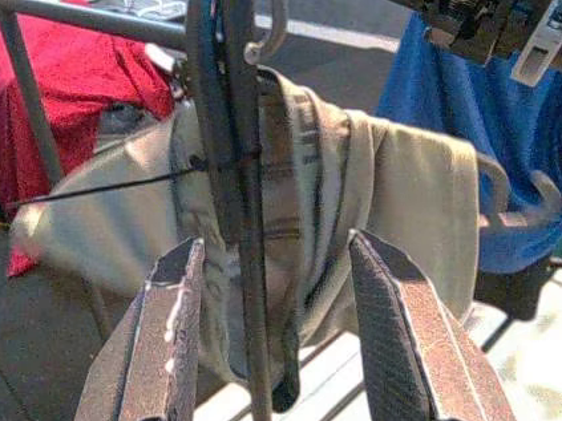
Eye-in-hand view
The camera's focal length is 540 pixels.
Operator: Taking 70 cm as the threshold, is the clothes rack seen at (233, 117) beyond it from the camera? Write 1 for yes and 0 for no.
Robot: 0
Operator: Taking 80 cm as the threshold, is the grey garment seen at (336, 195) beyond it from the camera? Write 1 for yes and 0 for no.
Robot: 0
Operator: Taking 100 cm as the threshold, is the surface at (538, 121) beyond it from the camera? Write 1 for yes and 0 for no.
Robot: 0
Operator: Taking 4 cm as the threshold, is the surface at (474, 419) beyond it from the camera? Write 1 for yes and 0 for no.
Robot: 1
Operator: Taking 40 cm as the threshold, is the surface at (529, 51) beyond it from the camera? Write 1 for yes and 0 for no.
Robot: 0
